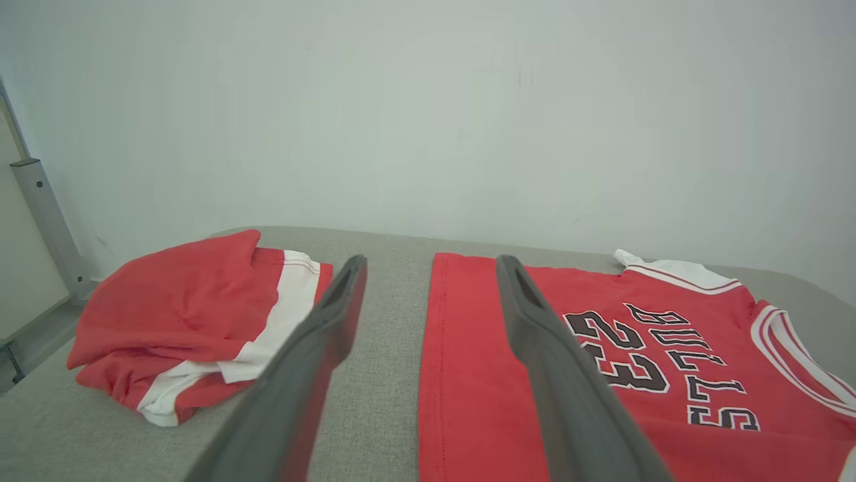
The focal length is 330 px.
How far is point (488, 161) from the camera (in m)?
0.605
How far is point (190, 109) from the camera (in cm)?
57.0
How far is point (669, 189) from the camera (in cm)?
62.7
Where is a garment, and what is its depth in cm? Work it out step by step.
Location: (191, 316)
Edge pixels: (120, 403), (257, 231)
Apparent size = √((257 − 120)² + (403 − 231)²) = 220 px
Actual size ≈ 16.7 cm
Distance from the camera = focal length × actual size ÷ apparent size = 330 × 16.7 ÷ 220 = 25.1 cm
